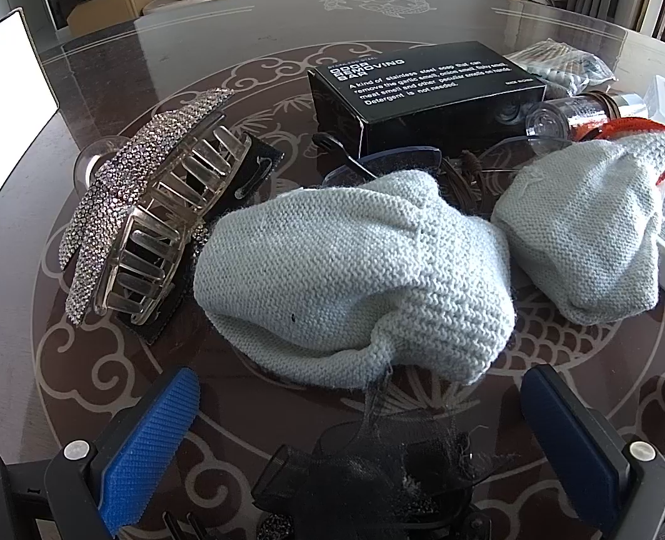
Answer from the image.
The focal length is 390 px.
> I need the depth offset of the spot at (156, 109) relative to the spot at (168, 520), please. Use mm.
approx. 156 mm
> Taking 400 mm as the threshold, is the spot at (182, 77) beyond it from the camera?
no
> Would you say the spot at (370, 399) lies more than 60 mm from where the camera is?
yes
> Where along the depth axis is the spot at (408, 362), counting from the camera? Use mm.
approx. 106 mm
> How far back from the lens is the spot at (439, 335)? Use mm.
approx. 97 mm
> Camera-to-spot at (589, 260) range? Use mm.
approx. 110 mm
